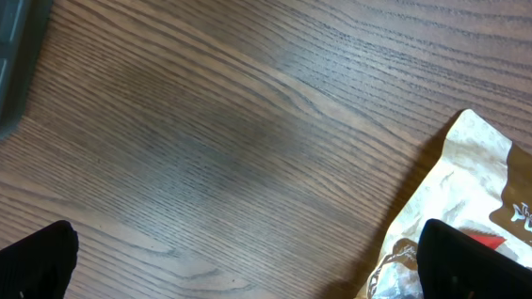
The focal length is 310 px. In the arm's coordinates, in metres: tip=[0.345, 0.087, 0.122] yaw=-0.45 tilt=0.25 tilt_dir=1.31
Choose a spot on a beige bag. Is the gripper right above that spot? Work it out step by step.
Beige bag: pixel (475, 194)
Spot straight below the gripper: (245, 141)
Offset right in the image ≈ 0.146 m
Offset up in the image ≈ -0.024 m
Image right, in the arm's axes = (cos(yaw), sin(yaw)) = (cos(-0.45), sin(-0.45)) = (0.900, -0.435)
Image up, in the arm's axes = (-sin(yaw), cos(yaw)) = (0.435, 0.900)
Move = offset right * image right + offset up * image up = 0.146 * (0.900, -0.435) + (-0.024) * (0.435, 0.900) = (0.121, -0.085) m
Target = tip + move = (0.345, 0.087) + (0.121, -0.085) = (0.466, 0.002) m
Length of the move = sqrt(0.121^2 + (-0.085)^2) = 0.148 m
Lined up (within 0.02 m)? 0.148 >= 0.02, so no
